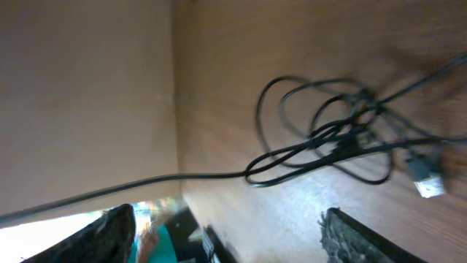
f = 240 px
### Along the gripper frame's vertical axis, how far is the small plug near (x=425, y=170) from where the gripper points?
25 mm down.

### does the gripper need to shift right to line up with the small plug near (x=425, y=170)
Yes.

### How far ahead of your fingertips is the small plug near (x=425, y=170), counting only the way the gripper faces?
72 mm.

